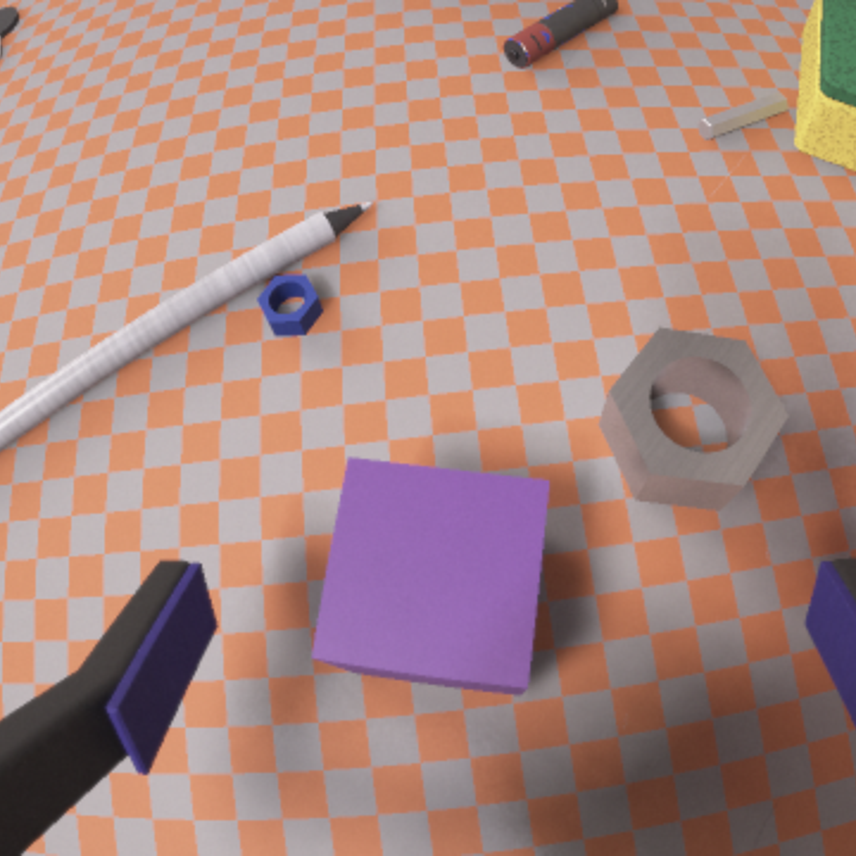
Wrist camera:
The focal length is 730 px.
Align with the nut at <707, 381>: left or right?
right
In this picture, the driver bit is left of the gripper or right?
right
From the wrist cam's point of view, where is the nut at <284, 293> relative to the gripper's aim, horizontally and vertically? In cm, please. Roughly is fine.
left by 5 / up by 3
Alignment to the point at <738, 146>, two components please: lateral and vertical. In cm, please. Roughly is fine.
right by 7 / up by 6
wrist view, fingers at the nut at <707, 381>, up or down?
up
Sideways, where's the pen compared to the fingertips? In cm, please. Roughly is fine.
left by 9
What's the planar correction from the current tool axis to the point at <115, 348>? In cm, please. Roughly is fine.
left by 9 / up by 2
